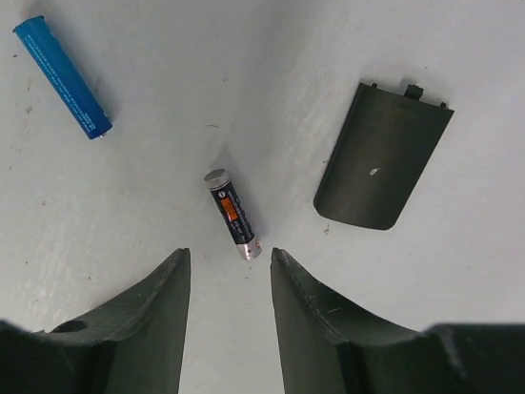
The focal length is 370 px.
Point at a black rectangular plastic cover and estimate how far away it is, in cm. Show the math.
Pixel: (391, 134)
Edges: (355, 224), (412, 84)
Apparent size = √((412 - 355)² + (224 - 84)²) = 151 px
Physical size ≈ 6.0 cm
Depth = focal length × physical size / apparent size = 370 × 6.0 / 151 = 14.7 cm
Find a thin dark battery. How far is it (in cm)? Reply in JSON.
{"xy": [219, 183], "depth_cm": 15.0}
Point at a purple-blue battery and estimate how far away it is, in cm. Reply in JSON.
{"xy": [34, 33], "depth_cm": 12.2}
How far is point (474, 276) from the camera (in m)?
0.187
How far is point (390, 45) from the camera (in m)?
0.134
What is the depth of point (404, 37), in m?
0.133
